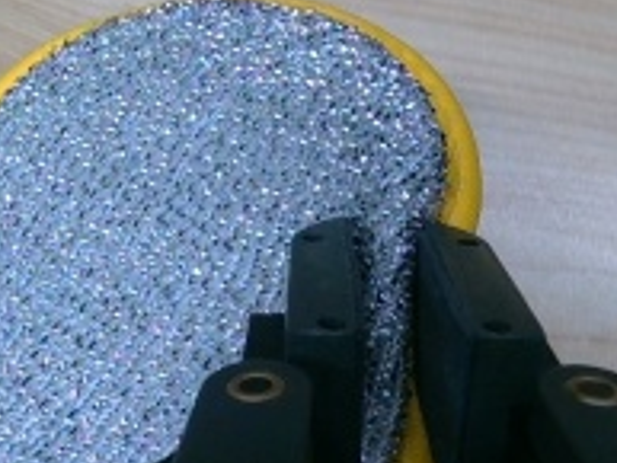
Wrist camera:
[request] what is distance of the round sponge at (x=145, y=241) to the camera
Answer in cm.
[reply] 13.3 centimeters
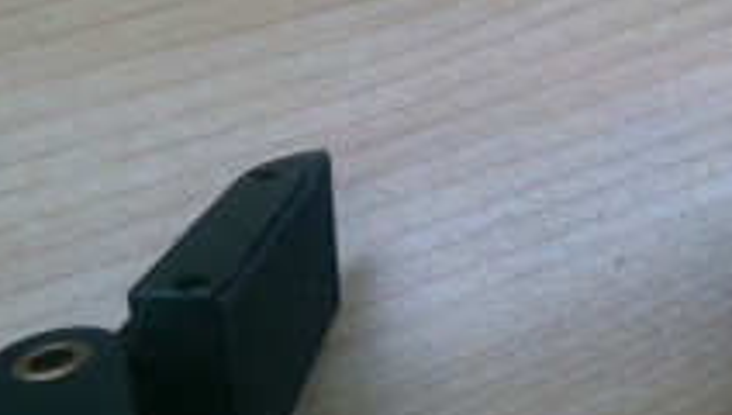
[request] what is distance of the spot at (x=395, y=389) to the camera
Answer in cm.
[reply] 10.7 centimeters
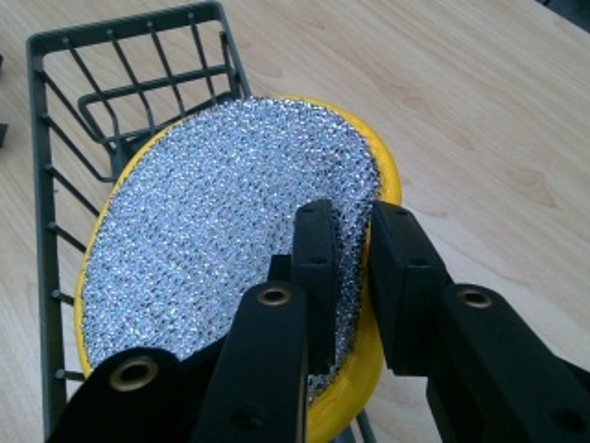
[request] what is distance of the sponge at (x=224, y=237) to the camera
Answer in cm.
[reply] 13.7 centimeters
